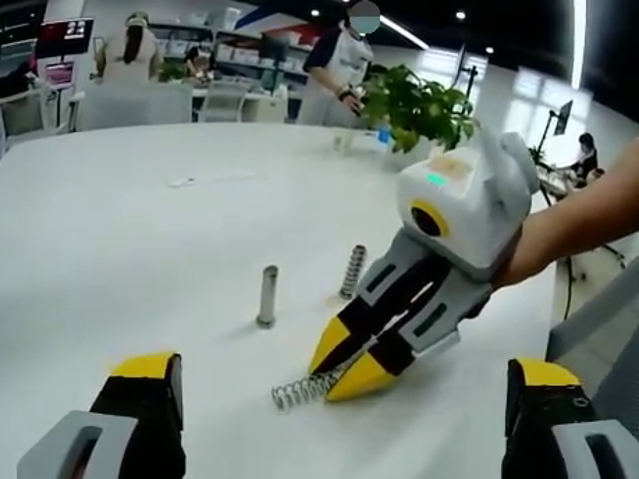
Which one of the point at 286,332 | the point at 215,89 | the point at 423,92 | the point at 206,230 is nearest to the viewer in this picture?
the point at 286,332

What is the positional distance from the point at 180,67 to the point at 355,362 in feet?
13.313

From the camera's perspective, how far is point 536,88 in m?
3.519

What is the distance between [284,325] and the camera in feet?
0.818

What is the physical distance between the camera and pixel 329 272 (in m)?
0.333

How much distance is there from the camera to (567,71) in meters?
2.944

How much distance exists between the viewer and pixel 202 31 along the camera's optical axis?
408.8 cm

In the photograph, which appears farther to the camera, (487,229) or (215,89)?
(215,89)

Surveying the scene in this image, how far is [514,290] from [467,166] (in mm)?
329

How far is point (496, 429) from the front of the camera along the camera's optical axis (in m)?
0.167

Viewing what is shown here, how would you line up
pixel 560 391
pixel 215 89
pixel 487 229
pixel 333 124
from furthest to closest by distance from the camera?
pixel 215 89, pixel 333 124, pixel 487 229, pixel 560 391

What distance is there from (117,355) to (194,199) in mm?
301

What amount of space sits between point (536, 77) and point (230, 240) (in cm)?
561.7

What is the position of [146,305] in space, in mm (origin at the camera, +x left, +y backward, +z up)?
(155, -227, -60)

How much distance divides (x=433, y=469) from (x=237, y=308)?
20.6 centimetres

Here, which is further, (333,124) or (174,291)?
(333,124)

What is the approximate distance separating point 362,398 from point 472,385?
0.103m

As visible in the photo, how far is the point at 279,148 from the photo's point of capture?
835 mm

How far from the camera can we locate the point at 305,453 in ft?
0.487

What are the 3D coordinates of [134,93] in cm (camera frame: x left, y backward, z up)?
(73.7, -87.5, 54.3)

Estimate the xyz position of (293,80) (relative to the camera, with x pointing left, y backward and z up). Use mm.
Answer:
(528, -4675, 2807)

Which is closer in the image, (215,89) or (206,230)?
(206,230)

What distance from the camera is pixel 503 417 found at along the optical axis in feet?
0.581
